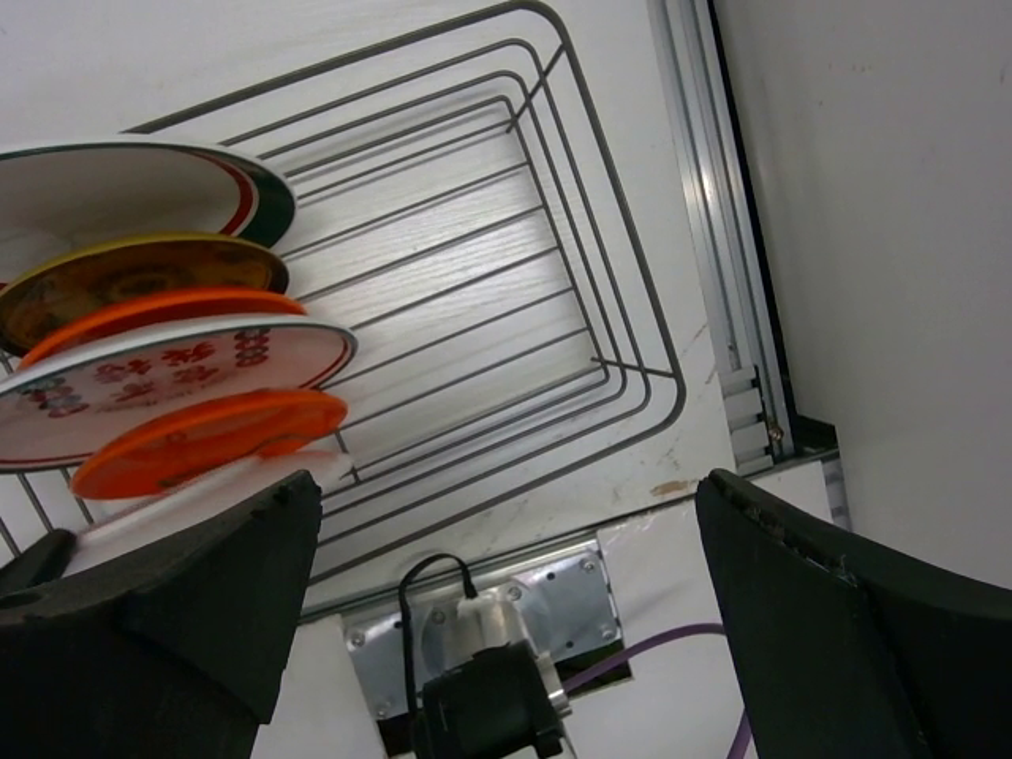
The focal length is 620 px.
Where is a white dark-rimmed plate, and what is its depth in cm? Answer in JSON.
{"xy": [89, 394], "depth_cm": 31.4}
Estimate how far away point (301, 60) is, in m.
0.408
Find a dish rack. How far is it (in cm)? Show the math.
Location: (462, 233)
Edge pixels: (338, 56), (516, 497)
Apparent span = √((516 - 338)² + (497 - 56)²) = 476 px
True span ≈ 33.2 cm
Depth = focal length × true span / apparent span = 620 × 33.2 / 476 = 43.2 cm
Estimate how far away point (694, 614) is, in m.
0.504
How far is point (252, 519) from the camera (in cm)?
11.0
